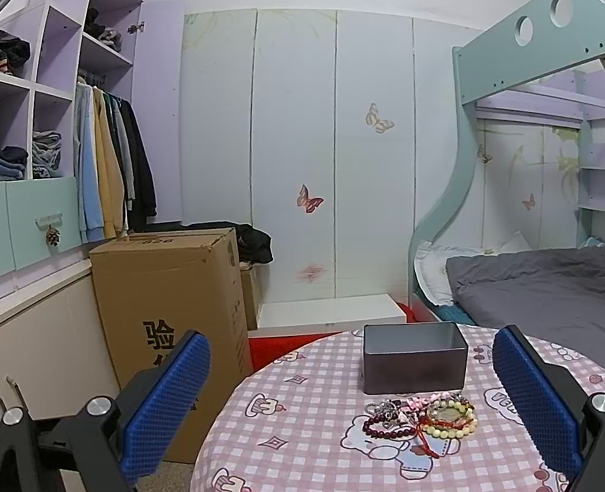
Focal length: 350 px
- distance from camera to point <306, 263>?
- 1.71 m.
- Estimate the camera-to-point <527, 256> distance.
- 1.40 m.
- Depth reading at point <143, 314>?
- 1.00 m.
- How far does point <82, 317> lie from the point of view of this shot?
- 0.92 m.
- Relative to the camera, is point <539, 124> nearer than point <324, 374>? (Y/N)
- N.
